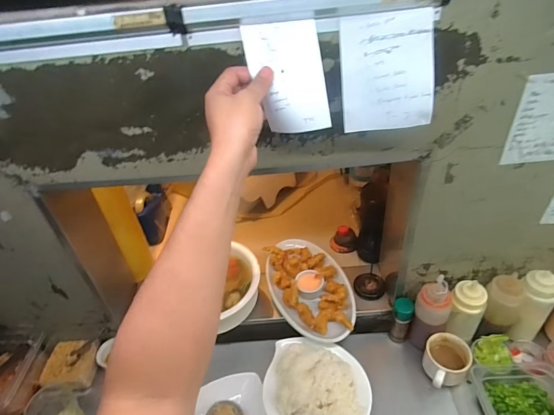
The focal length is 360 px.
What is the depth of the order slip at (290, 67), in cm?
43.5
